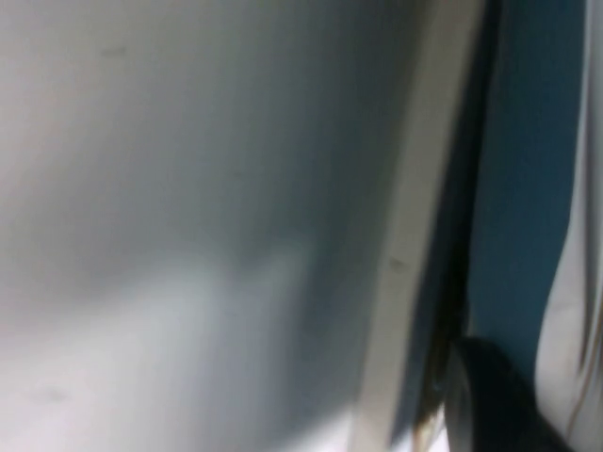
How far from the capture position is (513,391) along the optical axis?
88 millimetres

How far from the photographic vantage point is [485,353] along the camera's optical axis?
0.102 meters

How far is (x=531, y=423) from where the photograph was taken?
7.9 centimetres

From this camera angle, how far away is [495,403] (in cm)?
8.5

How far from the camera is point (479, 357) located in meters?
0.100

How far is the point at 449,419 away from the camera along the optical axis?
112mm

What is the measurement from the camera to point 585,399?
0.324 ft

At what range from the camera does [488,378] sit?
92 mm

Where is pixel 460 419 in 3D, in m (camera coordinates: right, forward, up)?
(0.028, 0.100, -0.033)

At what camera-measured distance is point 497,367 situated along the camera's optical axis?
3.77 inches
